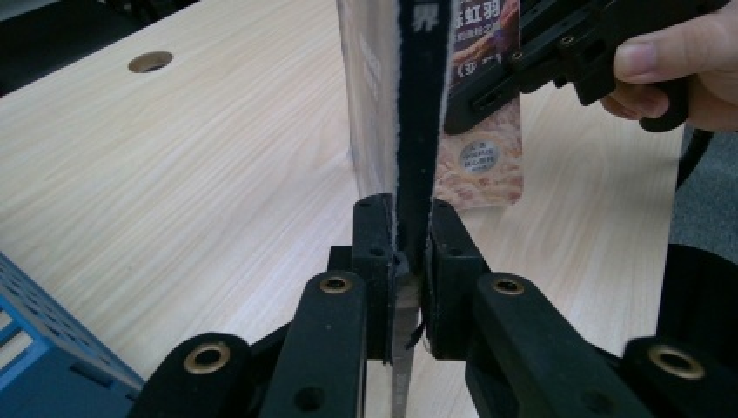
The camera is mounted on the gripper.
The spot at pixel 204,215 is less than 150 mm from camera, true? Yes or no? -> no
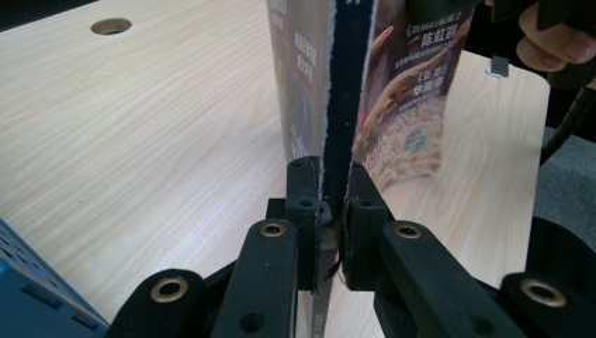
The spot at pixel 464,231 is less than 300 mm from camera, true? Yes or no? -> yes
